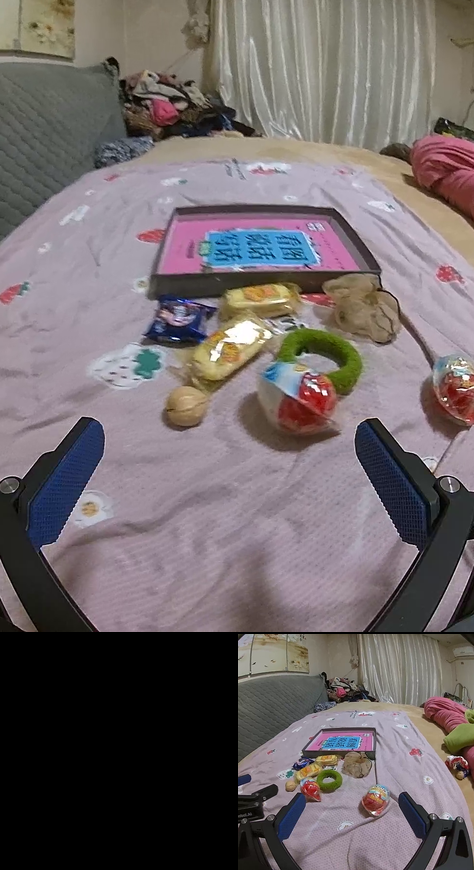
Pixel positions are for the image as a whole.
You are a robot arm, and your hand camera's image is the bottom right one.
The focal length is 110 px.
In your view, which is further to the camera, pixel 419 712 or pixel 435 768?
pixel 419 712

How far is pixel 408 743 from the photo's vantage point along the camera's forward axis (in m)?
0.469

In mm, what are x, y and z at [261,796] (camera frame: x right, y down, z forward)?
(-129, 58, 102)

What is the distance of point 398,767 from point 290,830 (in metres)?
0.336

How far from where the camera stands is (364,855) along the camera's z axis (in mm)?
137

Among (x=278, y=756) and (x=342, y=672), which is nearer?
(x=278, y=756)

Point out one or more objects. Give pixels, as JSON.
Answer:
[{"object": "small doll", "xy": [458, 764]}]

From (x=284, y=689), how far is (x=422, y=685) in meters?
2.877

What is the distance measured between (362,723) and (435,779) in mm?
533

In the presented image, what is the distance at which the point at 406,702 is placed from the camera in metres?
2.368

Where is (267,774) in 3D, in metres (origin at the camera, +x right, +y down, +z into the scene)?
(-0.353, 0.082, 0.334)

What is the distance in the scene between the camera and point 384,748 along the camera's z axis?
0.448 meters

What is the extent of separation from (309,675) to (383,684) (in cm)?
159.1

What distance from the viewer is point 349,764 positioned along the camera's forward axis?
1.082 ft

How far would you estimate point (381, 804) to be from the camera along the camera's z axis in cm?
20.3

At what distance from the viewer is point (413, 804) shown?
79mm

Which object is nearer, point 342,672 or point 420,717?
point 420,717

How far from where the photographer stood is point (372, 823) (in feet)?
0.644
